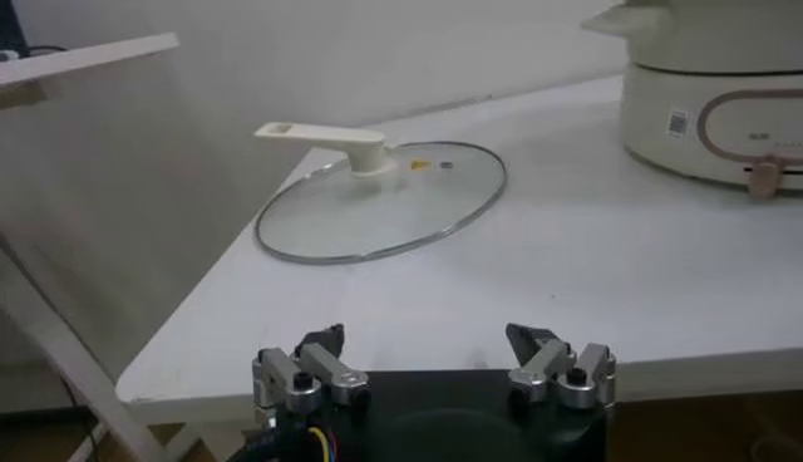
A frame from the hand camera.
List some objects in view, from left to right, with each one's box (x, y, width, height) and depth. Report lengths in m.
white folding table: [117, 78, 686, 381]; 0.252 m
glass pot lid: [256, 123, 251, 142]; 0.455 m
white electric cooker: [583, 0, 220, 198]; 0.294 m

